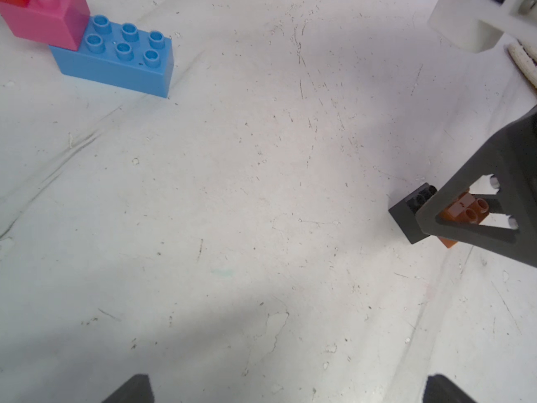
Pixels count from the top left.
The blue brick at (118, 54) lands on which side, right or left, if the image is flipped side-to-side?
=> right
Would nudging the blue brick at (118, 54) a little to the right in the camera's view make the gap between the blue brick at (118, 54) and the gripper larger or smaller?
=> smaller
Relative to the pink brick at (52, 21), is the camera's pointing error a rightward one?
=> yes
